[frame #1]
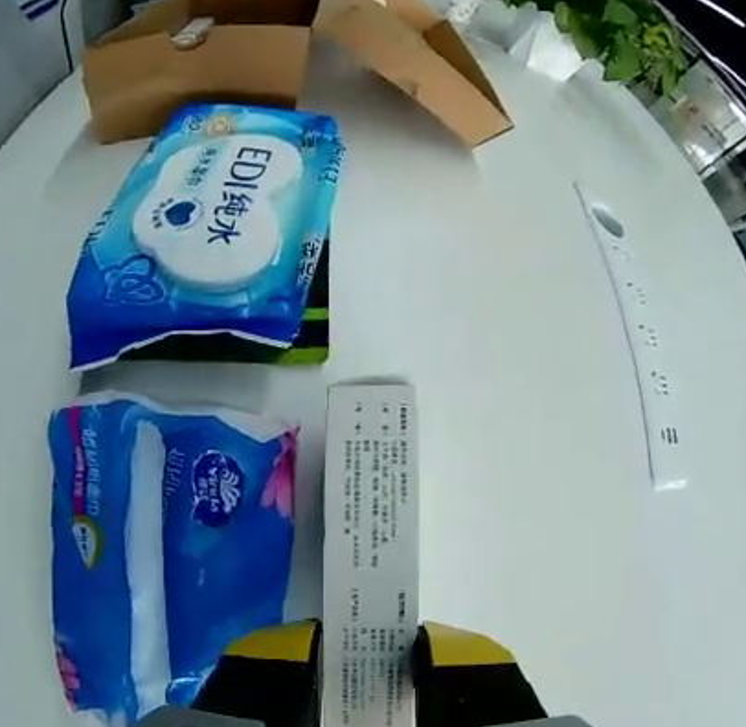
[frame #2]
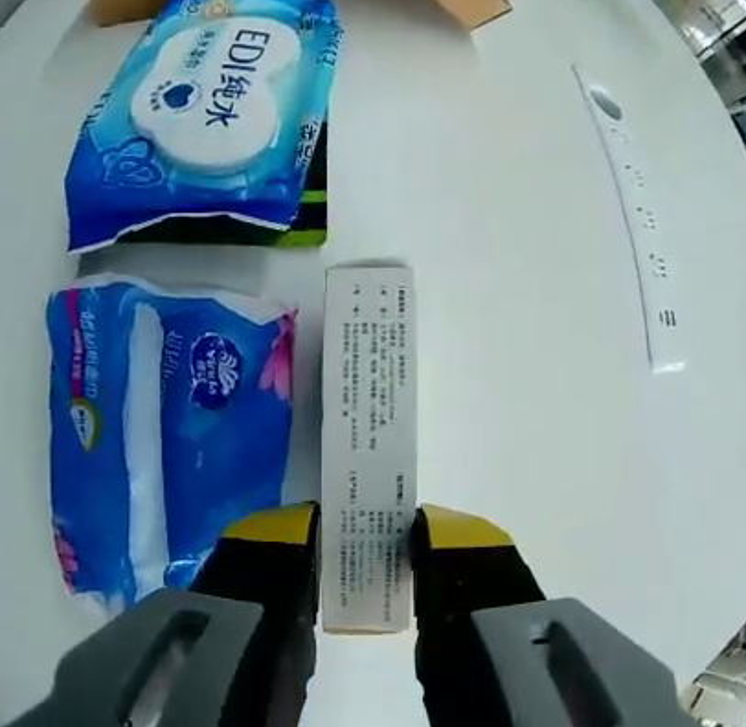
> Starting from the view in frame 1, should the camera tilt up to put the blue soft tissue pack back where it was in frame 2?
no
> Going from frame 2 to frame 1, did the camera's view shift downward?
no
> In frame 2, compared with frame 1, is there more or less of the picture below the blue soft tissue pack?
more
